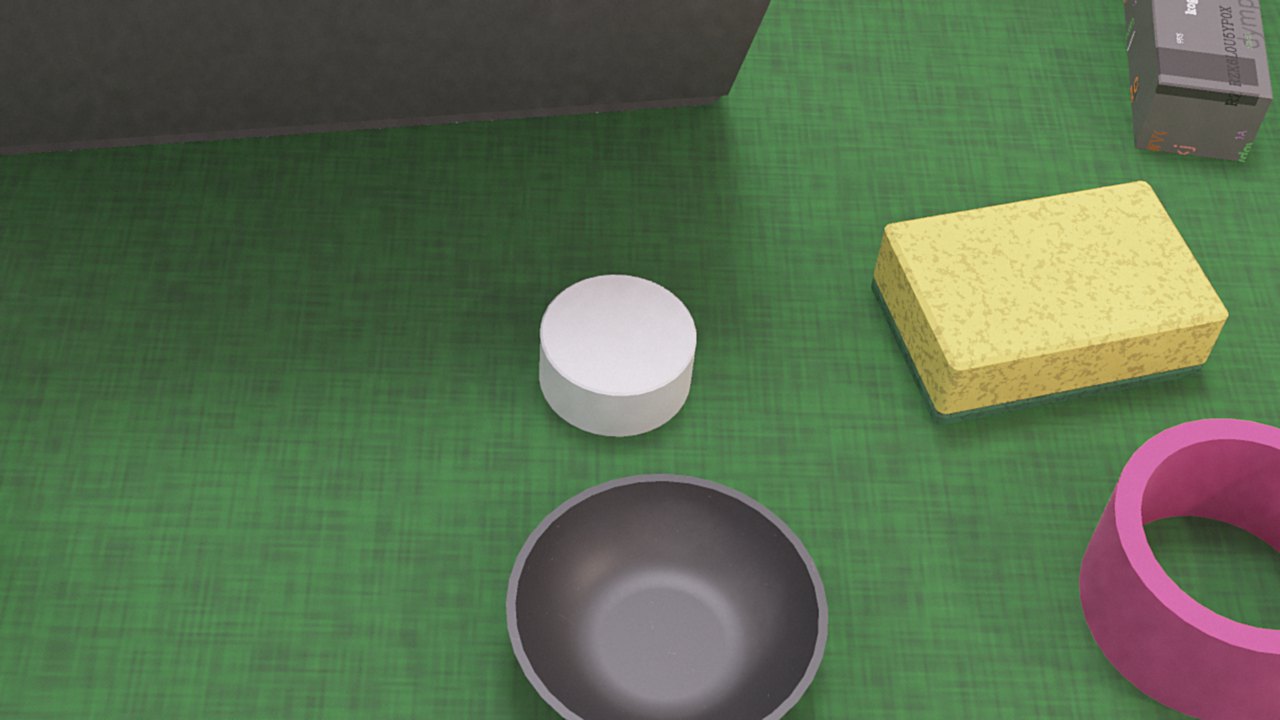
Q1. How far apart are the sponge near (x=1044, y=301) and the cylinder near (x=616, y=355) in real space, point to point?
[1] 83 millimeters
[2] 162 millimeters
A1. 2

Q2. Estimate the distance from the camera to the cylinder near (x=616, y=355).
[1] 663 millimeters
[2] 991 millimeters
A2. 1

Q3. How far from the camera would you say the bowl near (x=666, y=605) is?
[1] 170 millimeters
[2] 1198 millimeters
[3] 326 millimeters
[4] 625 millimeters
A3. 4

Q4. Range to the sponge near (x=1044, y=301)?
[1] 1403 millimeters
[2] 976 millimeters
[3] 679 millimeters
A4. 3

Q5. Length of the straight line joining the bowl near (x=666, y=605) and point (x=1195, y=110)?
[1] 2042 millimeters
[2] 326 millimeters
[3] 601 millimeters
[4] 1107 millimeters
A5. 2

Q6. From where this photo was taken, how far away is point (x=1005, y=269)?
[1] 1165 millimeters
[2] 406 millimeters
[3] 688 millimeters
A6. 3

Q7. Give the depth of point (x=1114, y=439) relative to the camera.
[1] 687 millimeters
[2] 1449 millimeters
A7. 1

Q8. what depth is point (x=78, y=195) at
[1] 1517 millimeters
[2] 732 millimeters
[3] 6519 millimeters
[4] 3144 millimeters
A8. 2

